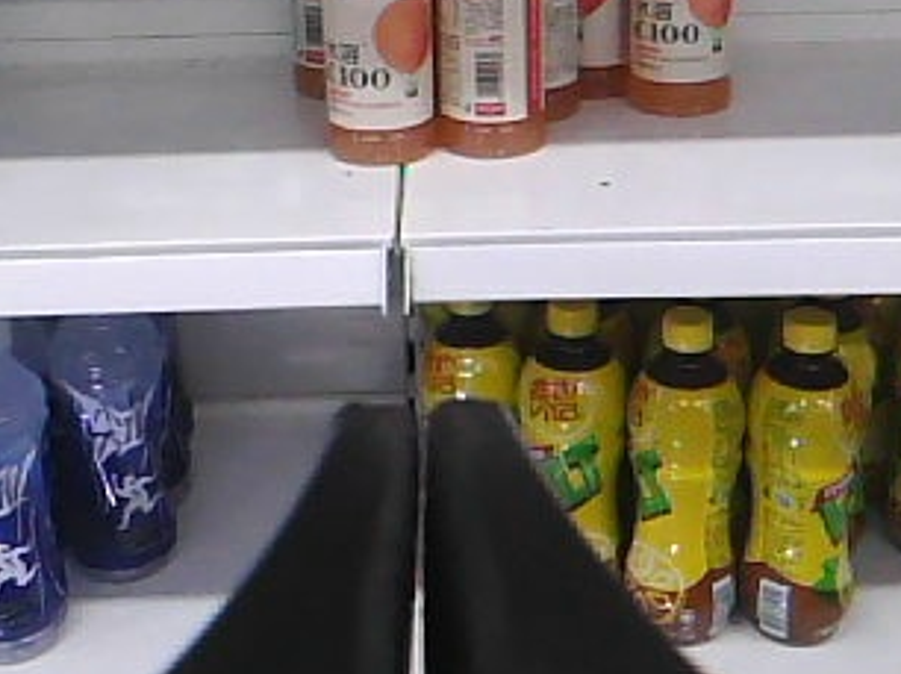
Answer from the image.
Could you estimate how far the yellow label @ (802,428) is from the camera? Depth: 83.7 centimeters.
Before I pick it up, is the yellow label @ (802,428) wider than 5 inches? No
